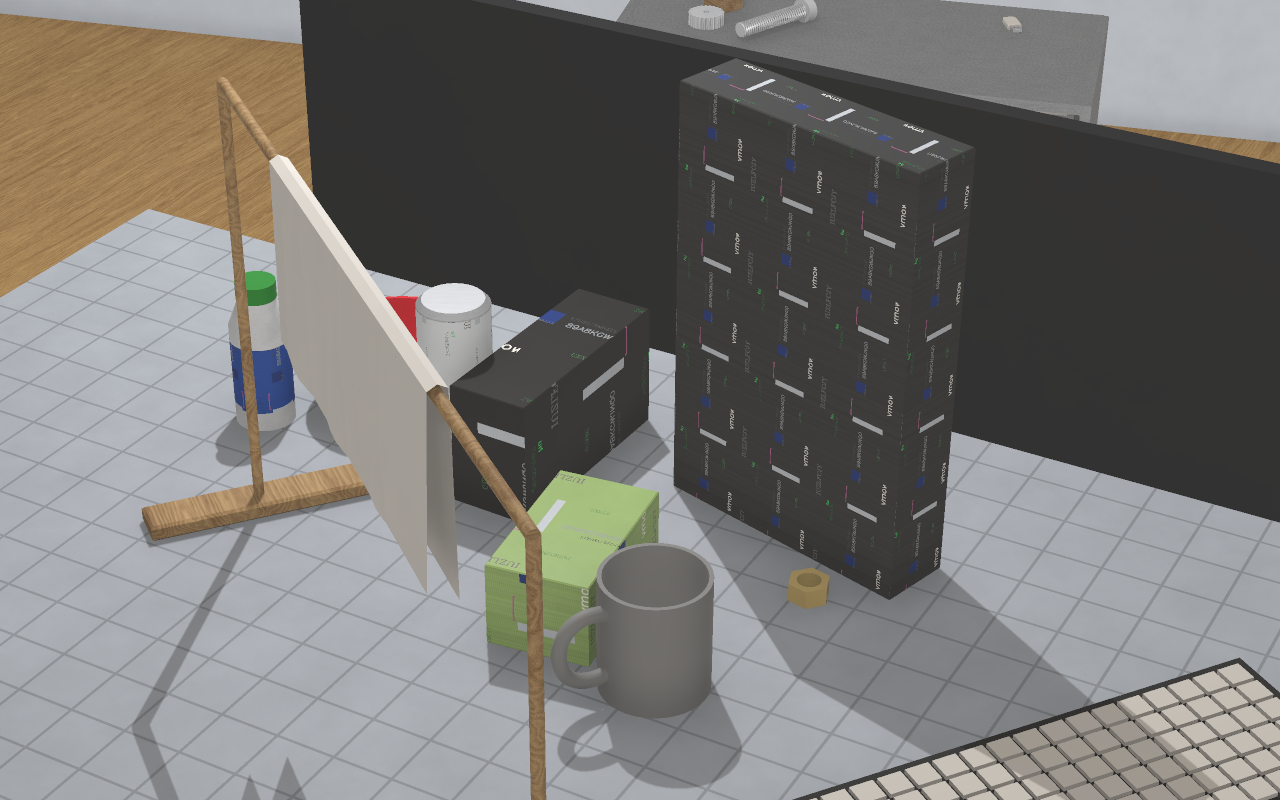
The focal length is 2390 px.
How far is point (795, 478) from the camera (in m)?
1.609
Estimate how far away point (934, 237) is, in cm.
146.4
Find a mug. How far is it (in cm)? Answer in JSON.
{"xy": [647, 641], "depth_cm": 144.8}
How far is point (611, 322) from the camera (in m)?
1.718
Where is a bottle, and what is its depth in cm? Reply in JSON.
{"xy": [264, 355], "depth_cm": 173.6}
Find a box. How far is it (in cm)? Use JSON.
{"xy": [554, 398], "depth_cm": 164.8}
